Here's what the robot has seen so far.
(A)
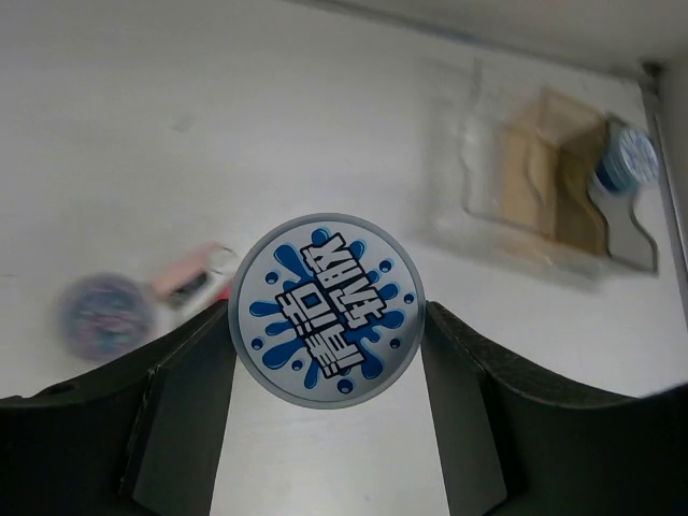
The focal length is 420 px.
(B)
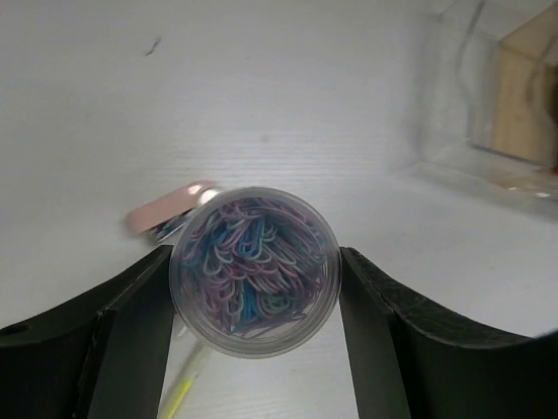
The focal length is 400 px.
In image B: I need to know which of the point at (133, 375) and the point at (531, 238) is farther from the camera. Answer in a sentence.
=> I think the point at (531, 238).
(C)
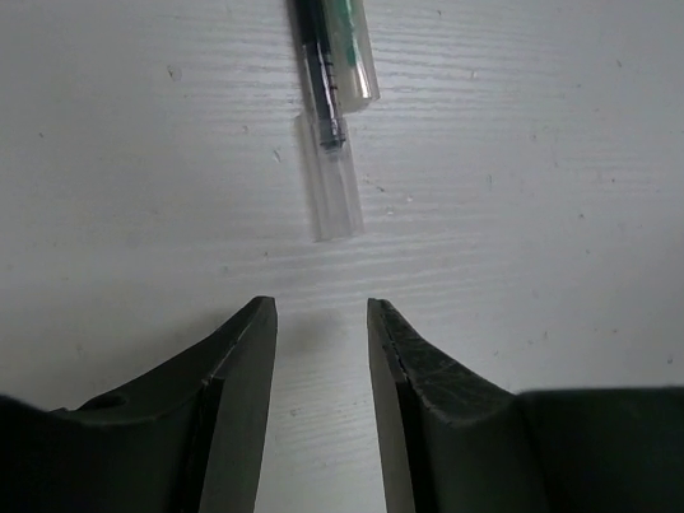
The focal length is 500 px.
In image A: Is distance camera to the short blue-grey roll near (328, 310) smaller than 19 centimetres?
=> yes
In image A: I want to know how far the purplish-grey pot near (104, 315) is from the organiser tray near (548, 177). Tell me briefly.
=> Somewhere around 45.3 centimetres.
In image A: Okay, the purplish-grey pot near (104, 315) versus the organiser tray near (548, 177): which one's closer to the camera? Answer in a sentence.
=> The purplish-grey pot is nearer.
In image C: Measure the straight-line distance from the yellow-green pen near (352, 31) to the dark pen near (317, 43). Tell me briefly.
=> About 1.4 centimetres, straight-line.
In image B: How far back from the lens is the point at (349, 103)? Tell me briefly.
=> About 34.1 centimetres from the camera.
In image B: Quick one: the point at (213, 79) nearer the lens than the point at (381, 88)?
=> yes
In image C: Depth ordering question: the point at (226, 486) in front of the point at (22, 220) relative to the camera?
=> yes
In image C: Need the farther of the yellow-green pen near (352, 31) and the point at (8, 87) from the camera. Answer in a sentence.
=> The yellow-green pen near (352, 31) is the more distant one.
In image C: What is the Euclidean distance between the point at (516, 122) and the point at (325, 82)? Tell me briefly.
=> Around 7.7 centimetres, point to point.
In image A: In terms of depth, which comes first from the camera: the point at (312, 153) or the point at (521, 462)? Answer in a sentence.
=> The point at (521, 462) is the nearer one.
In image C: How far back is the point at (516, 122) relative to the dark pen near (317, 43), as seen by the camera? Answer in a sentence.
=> Depth difference is 2.7 centimetres.
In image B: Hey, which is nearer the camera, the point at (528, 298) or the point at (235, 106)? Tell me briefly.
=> Should be the point at (235, 106).
